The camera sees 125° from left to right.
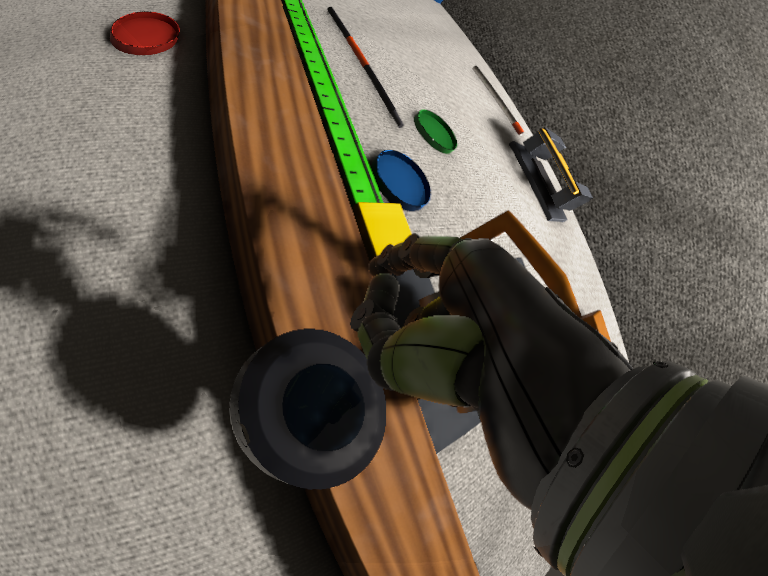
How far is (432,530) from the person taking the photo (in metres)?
0.281

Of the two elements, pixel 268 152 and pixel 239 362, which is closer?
pixel 239 362

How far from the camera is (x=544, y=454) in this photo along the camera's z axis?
0.208 ft

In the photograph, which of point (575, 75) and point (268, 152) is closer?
point (268, 152)

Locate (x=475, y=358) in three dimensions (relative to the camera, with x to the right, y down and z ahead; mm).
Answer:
(26, 20, 95)

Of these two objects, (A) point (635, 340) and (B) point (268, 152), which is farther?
(A) point (635, 340)

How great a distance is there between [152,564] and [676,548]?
0.334 metres

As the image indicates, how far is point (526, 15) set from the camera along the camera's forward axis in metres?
1.285

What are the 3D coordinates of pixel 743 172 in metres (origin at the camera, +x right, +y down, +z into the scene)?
(1.346, -0.432, 0.762)

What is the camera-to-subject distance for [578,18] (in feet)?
3.619

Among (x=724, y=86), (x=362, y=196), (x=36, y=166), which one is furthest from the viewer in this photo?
(x=724, y=86)

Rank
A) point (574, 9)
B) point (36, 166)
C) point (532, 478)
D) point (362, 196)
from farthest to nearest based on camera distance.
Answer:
point (574, 9) > point (362, 196) > point (36, 166) > point (532, 478)

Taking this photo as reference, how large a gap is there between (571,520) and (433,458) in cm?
29.0

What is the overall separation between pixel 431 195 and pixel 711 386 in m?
0.555

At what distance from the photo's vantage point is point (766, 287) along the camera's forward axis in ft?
2.454

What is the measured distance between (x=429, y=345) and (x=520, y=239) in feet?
0.601

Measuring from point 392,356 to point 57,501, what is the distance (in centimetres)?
29.9

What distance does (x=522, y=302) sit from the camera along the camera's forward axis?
0.095 meters

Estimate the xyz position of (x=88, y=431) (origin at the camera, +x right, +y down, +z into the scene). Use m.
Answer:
(-0.236, 0.115, 0.193)

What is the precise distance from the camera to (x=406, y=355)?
0.110 metres

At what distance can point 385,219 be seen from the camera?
44.5 cm

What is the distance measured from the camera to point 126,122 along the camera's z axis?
0.291 meters

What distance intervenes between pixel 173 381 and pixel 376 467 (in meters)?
0.190
